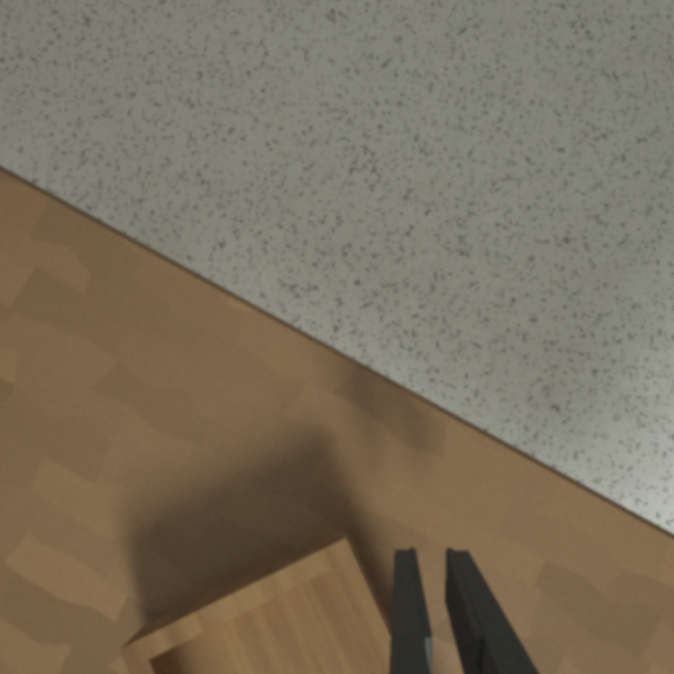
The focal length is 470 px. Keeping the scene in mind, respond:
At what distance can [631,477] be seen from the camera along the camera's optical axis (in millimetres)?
841

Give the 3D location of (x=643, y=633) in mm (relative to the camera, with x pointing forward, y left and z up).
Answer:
(145, -101, -97)

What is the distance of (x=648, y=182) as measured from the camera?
940 millimetres

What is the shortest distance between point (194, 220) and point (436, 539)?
0.904 metres

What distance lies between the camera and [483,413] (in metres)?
0.870

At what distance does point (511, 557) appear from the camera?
150mm

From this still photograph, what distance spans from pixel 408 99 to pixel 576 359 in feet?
2.025

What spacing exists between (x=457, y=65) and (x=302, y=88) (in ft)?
1.056

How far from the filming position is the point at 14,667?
149 millimetres

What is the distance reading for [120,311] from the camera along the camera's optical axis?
0.553ft

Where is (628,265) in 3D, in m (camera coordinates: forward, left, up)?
(0.912, -0.575, 0.140)

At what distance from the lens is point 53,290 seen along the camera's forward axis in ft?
0.559

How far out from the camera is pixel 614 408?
864mm

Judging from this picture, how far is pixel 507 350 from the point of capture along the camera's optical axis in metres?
0.890

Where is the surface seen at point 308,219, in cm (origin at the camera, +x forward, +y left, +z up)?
(94.6, 5.3, 22.8)

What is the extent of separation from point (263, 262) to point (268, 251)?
23mm
